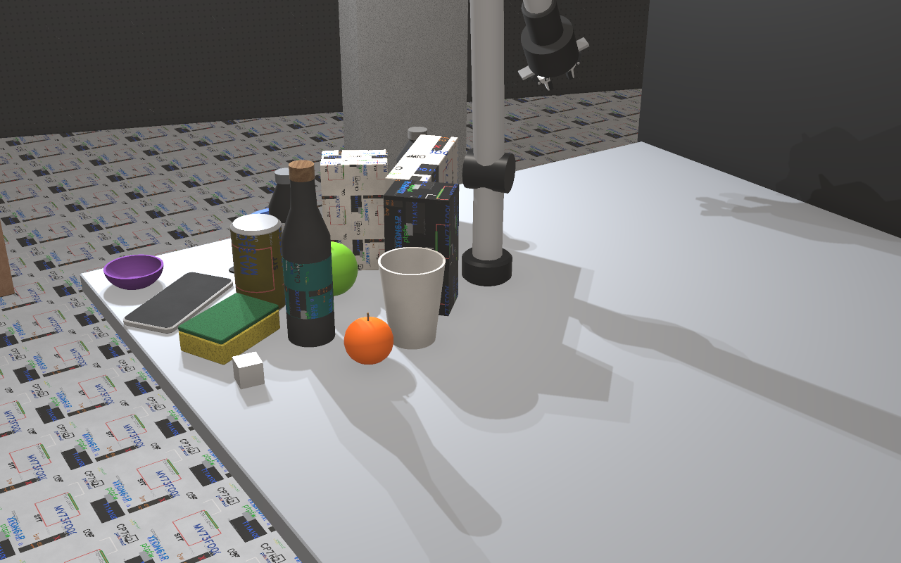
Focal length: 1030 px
Length of the straight line joining the phone at (178, 302) and the cup at (412, 294)? I need it in feet. Return JSON.
Answer: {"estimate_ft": 1.1}
I want to know how far the spot at pixel (434, 334) is from the sponge at (229, 328). I need it in feet. Return JSON.
Answer: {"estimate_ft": 0.8}
Is distance camera to the can at (258, 257) smaller than 3 ft? Return JSON.
Answer: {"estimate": false}
So how far is the spot at pixel (147, 454) from the can at (258, 257)? I need it in feet. Return JSON.
Answer: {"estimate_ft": 4.1}
What distance separates the spot at pixel (628, 305) from the spot at pixel (223, 260)? I need it in feet. Return JSON.
Answer: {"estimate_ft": 2.0}
